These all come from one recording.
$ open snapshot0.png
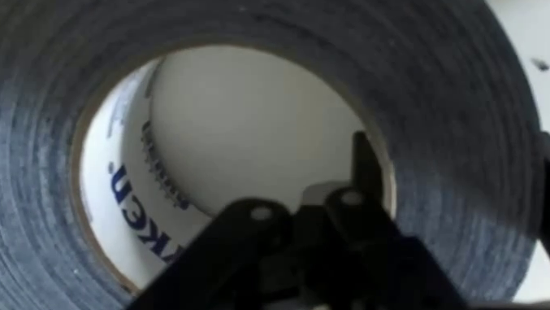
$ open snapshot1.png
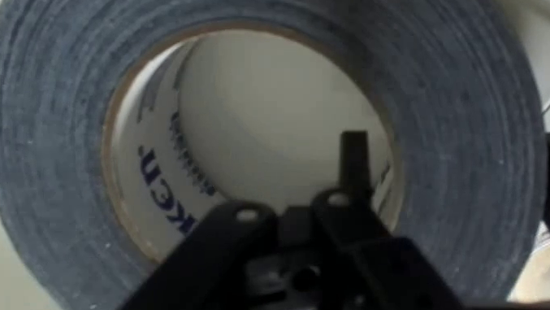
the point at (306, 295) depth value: 12.3 centimeters.
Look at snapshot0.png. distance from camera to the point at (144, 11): 13.6 centimeters.
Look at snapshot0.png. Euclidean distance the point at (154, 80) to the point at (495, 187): 11.4 centimeters.
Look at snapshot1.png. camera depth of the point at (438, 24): 13.8 centimeters.
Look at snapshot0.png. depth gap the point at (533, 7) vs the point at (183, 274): 6.4 centimeters.
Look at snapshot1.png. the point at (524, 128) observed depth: 14.1 centimeters.
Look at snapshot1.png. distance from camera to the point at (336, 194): 12.8 centimeters.
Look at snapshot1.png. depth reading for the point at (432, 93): 14.4 centimeters.
